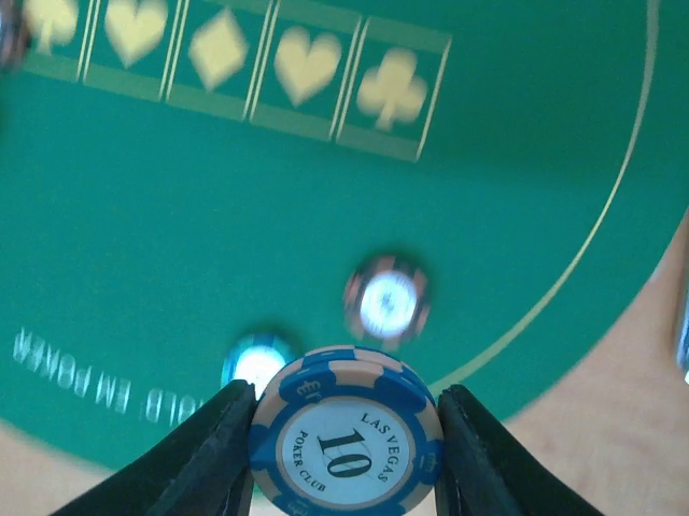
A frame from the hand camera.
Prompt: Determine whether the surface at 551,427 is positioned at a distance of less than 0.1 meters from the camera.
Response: no

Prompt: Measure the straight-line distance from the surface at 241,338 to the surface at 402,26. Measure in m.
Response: 0.179 meters

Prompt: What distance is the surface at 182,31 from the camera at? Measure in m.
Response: 0.212 meters

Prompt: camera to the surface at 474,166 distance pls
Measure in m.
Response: 0.211 meters

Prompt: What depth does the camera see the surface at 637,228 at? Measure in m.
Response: 0.210 meters

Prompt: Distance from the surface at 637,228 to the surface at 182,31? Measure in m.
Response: 0.251 meters

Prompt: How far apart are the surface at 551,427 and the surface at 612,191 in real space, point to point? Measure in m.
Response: 0.127 meters

